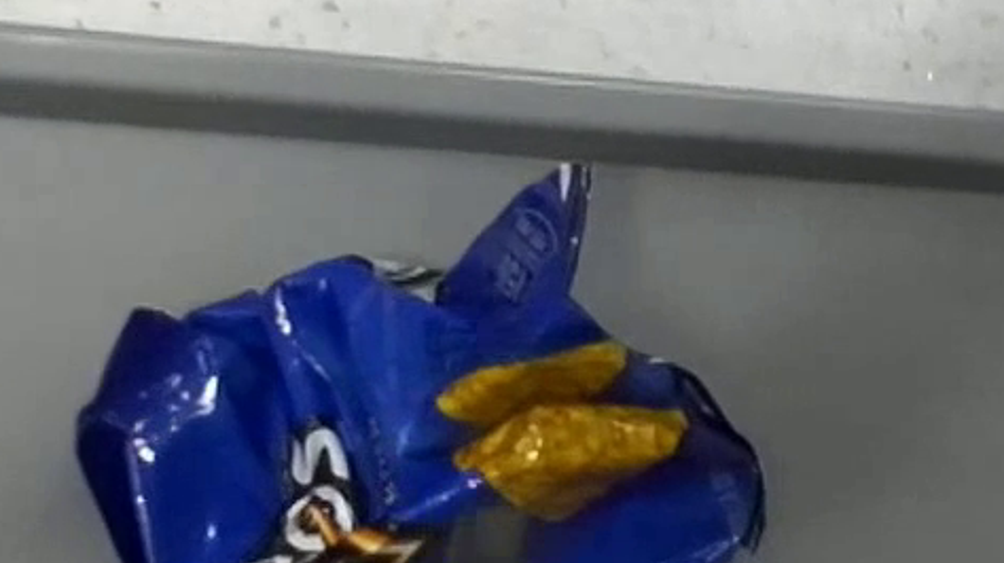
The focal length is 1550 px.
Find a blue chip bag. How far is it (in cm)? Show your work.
Position in the image: (331, 411)
Edges: (122, 557), (673, 364)
Size in pixels = √((673 - 122)² + (557 - 364)²) = 584 px
Actual size ≈ 11.5 cm
Distance = focal length × actual size / size in pixels = 1550 × 11.5 / 584 = 30.5 cm
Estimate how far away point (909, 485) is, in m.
0.38
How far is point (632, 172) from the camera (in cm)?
35.0
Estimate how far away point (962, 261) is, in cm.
36.3
